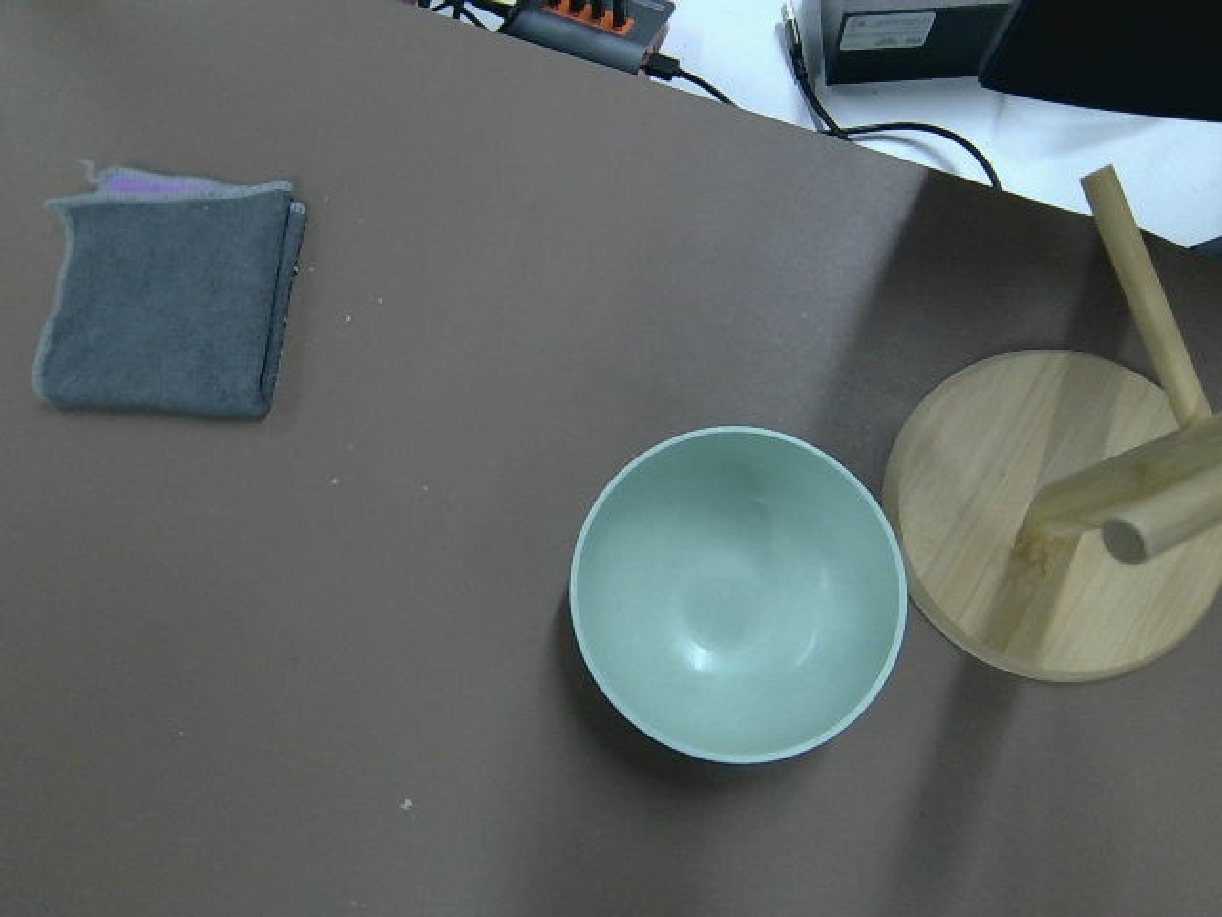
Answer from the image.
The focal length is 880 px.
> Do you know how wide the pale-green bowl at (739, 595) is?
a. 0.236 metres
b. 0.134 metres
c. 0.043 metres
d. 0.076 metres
b. 0.134 metres
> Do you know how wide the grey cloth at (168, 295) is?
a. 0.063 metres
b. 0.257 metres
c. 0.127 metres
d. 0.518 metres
c. 0.127 metres
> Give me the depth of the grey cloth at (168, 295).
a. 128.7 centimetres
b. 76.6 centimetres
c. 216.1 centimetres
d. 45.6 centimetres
d. 45.6 centimetres
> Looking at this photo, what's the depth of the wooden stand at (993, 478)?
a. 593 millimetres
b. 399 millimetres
b. 399 millimetres
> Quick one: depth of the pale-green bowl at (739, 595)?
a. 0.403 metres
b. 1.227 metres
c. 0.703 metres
a. 0.403 metres
